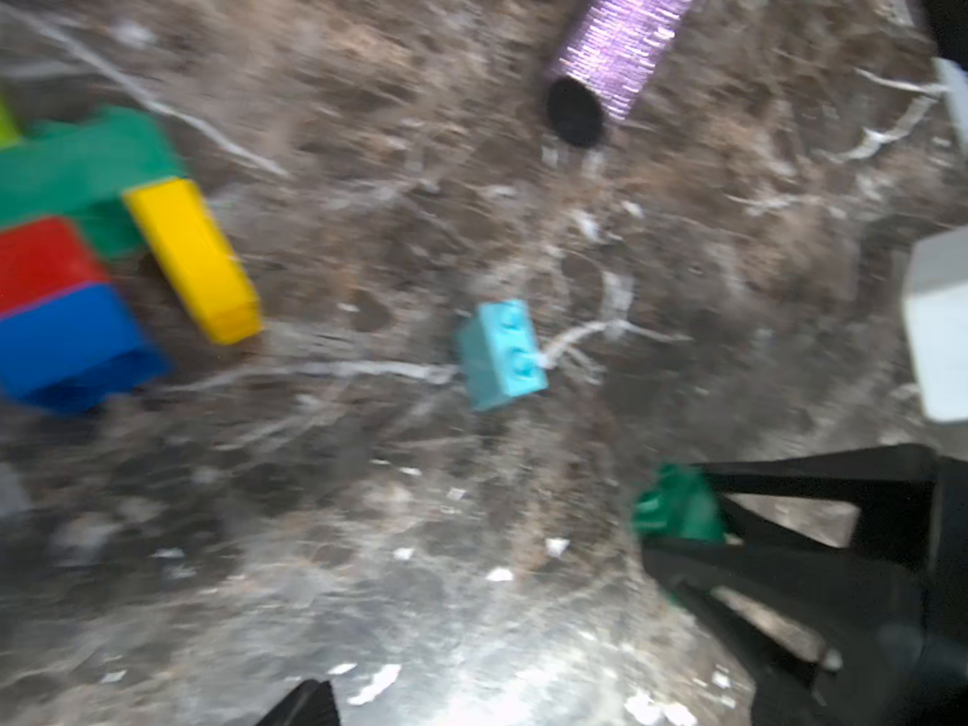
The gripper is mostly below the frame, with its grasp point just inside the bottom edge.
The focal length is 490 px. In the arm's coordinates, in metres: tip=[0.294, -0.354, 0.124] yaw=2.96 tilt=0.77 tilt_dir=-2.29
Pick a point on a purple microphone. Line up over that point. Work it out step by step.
Purple microphone: at (624, 31)
Where the gripper would land: (418, 605)
Gap right in the picture ≈ 0.074 m
Gap up in the picture ≈ 0.230 m
Picture right, in the arm's axes = (cos(yaw), sin(yaw)) = (cos(2.96), sin(2.96)) = (-0.984, 0.181)
Picture up, in the arm's axes = (-sin(yaw), cos(yaw)) = (-0.181, -0.984)
Move = gap right × picture right + gap up × picture up = 0.074 × (-0.984, 0.181) + 0.230 × (-0.181, -0.984) = (-0.114, -0.213) m
Target = tip + move = (0.294, -0.354) + (-0.114, -0.213) = (0.180, -0.567) m
Length of the move = √((-0.114)² + (-0.213)²) = 0.242 m
Lined up already (within 0.02 m)? 0.242 ≥ 0.02, so no
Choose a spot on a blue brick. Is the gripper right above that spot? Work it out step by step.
Blue brick: at (499, 356)
Where the gripper would land: (418, 605)
Gap right in the picture ≈ 0.017 m
Gap up in the picture ≈ 0.083 m
Picture right, in the arm's axes = (cos(yaw), sin(yaw)) = (cos(2.96), sin(2.96)) = (-0.984, 0.181)
Picture up, in the arm's axes = (-sin(yaw), cos(yaw)) = (-0.181, -0.984)
Move = gap right × picture right + gap up × picture up = 0.017 × (-0.984, 0.181) + 0.083 × (-0.181, -0.984) = (-0.032, -0.079) m
Target = tip + move = (0.294, -0.354) + (-0.032, -0.079) = (0.262, -0.433) m
Length of the move = √((-0.032)² + (-0.079)²) = 0.085 m
Lined up (within 0.02 m)? 0.085 ≥ 0.02, so no
